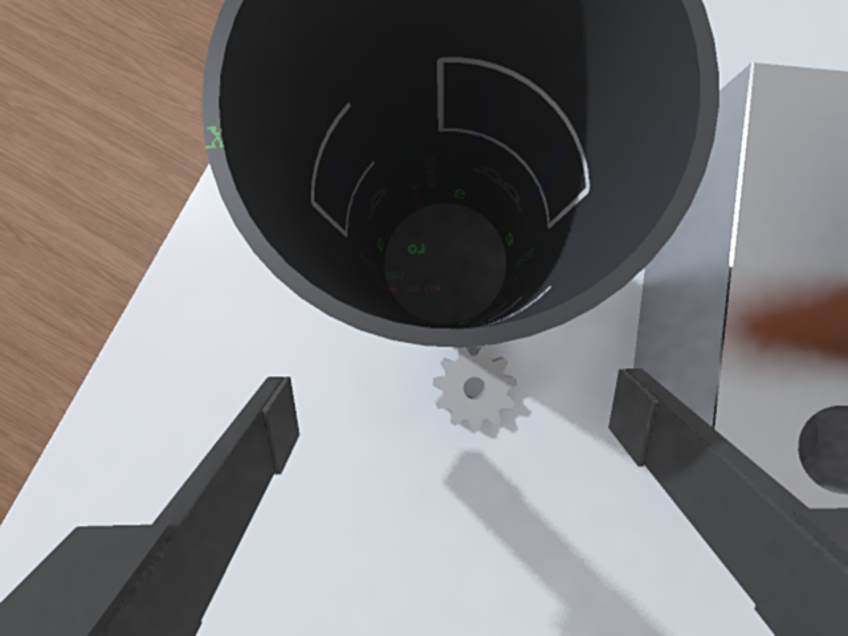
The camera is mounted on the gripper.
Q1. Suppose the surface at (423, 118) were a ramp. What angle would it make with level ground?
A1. 88°

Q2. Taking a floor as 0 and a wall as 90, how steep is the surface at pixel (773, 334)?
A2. 0°

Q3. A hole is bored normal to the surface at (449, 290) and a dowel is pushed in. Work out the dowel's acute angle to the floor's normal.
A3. 0°

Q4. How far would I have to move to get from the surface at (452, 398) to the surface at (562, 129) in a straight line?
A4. 11 centimetres

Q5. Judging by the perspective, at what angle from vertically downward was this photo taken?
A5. 4°

